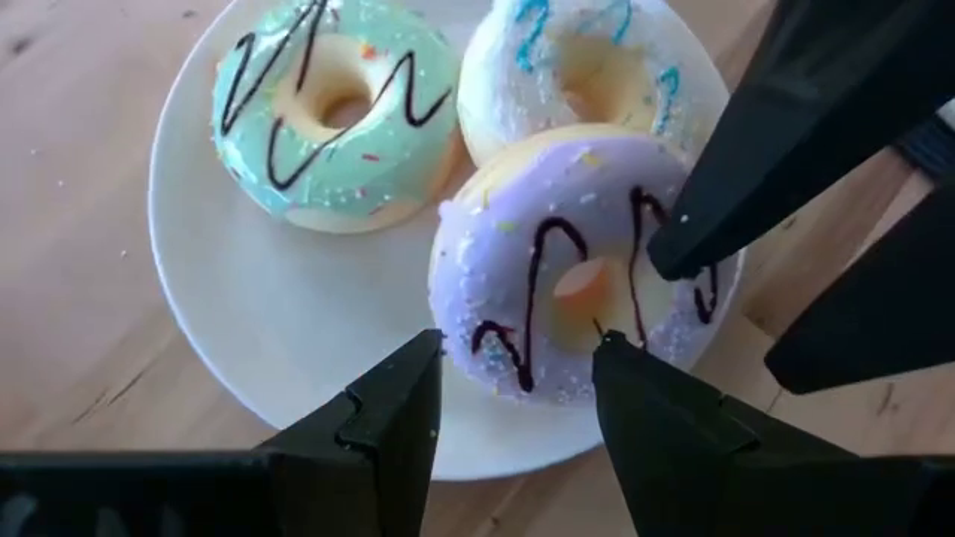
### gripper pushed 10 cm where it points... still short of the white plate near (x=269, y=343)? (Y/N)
N

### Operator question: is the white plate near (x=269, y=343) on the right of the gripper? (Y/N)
N

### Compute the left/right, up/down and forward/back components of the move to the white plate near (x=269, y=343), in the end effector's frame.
8.1 cm left, 2.2 cm down, 4.7 cm forward

